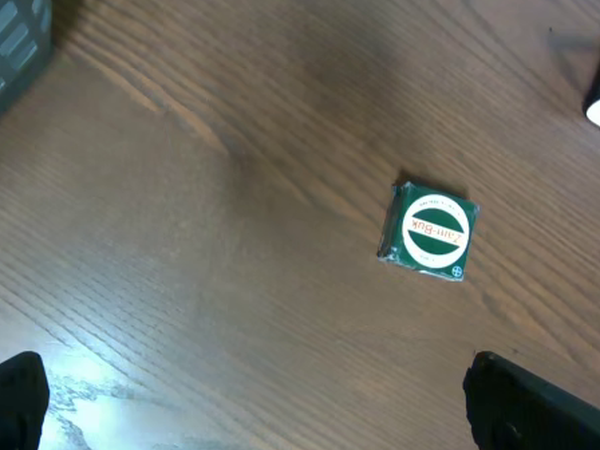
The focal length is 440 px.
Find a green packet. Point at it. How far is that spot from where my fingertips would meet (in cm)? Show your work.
Where the fingertips would meet: at (248, 378), depth ≈ 9.5 cm
Green packet: at (429, 225), depth ≈ 33.1 cm
Forward = object depth - fingertip depth = 33.1 - 9.5 = 23.6 cm
Right of the fingertips ≈ 13.5 cm
Down from the fingertips ≈ -3.3 cm
Straight-line distance = √(forward² + right² + down²) = √(23.6² + 13.5² + (-3.3)²) = 27.4 cm
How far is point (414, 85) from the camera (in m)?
0.37
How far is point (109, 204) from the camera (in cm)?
32.5
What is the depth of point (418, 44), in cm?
37.3
